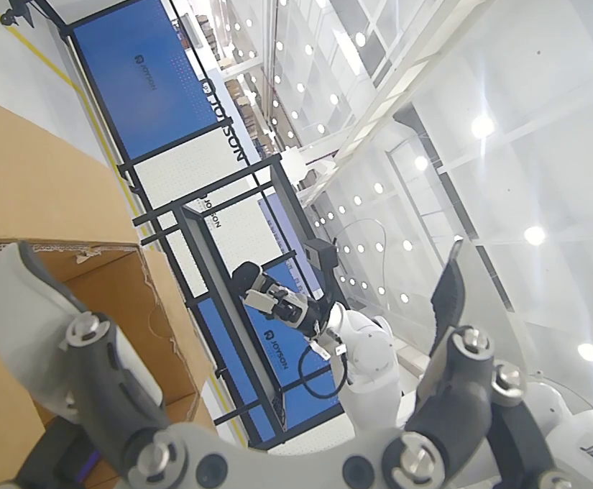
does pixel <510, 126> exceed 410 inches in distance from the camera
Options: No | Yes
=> No
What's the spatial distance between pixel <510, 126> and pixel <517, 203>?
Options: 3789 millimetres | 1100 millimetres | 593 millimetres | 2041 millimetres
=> 1100 millimetres
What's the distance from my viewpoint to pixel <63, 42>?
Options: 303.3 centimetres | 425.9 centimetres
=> 303.3 centimetres
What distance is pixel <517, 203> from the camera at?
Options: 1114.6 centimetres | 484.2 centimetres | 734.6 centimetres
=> 484.2 centimetres
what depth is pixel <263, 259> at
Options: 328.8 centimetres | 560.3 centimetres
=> 328.8 centimetres
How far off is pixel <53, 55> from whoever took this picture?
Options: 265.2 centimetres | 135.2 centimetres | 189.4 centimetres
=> 265.2 centimetres
